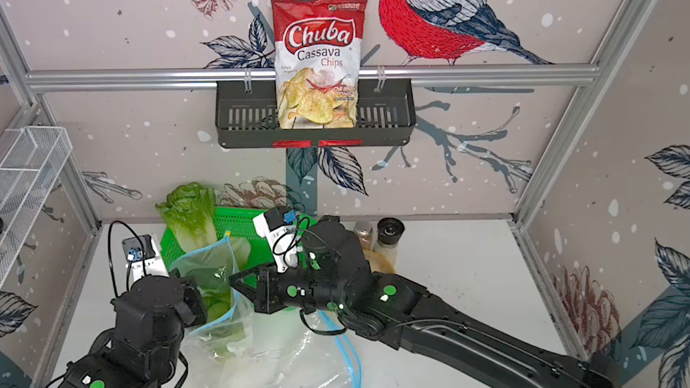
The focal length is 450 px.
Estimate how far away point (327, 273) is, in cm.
55.2
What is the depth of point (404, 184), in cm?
122.0
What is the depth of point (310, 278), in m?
0.573
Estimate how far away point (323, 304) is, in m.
0.599
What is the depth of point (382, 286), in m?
0.565
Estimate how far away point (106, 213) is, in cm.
126.5
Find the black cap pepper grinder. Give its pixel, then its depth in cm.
(391, 229), 105.4 cm
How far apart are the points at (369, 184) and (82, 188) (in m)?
0.763
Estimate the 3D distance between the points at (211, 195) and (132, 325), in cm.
65.9
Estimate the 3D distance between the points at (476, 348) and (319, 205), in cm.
81.4
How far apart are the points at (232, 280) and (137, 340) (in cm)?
23.9
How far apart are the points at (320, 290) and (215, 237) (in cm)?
56.4
